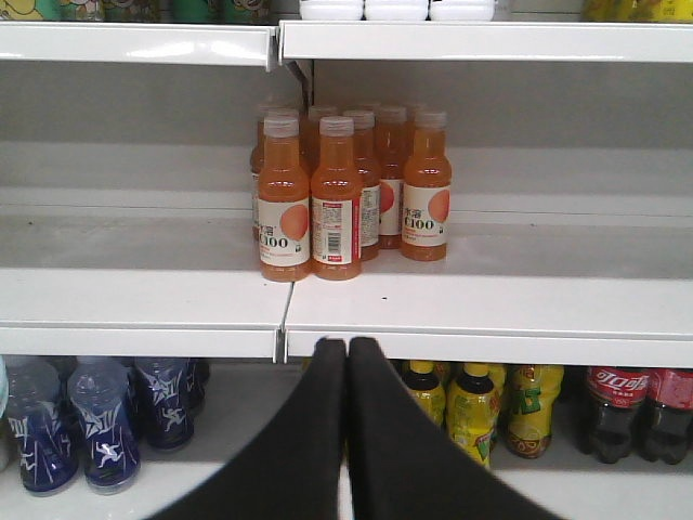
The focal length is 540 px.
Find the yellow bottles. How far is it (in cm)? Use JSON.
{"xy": [473, 406], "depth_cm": 67.1}
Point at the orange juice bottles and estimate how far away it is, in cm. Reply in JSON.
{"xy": [337, 195], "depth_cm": 63.1}
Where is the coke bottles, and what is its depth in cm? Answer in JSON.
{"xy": [617, 412], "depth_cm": 74.9}
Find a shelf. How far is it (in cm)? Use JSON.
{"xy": [487, 314], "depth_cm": 59.6}
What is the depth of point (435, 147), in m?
0.688
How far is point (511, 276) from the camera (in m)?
0.689
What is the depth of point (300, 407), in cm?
8.6
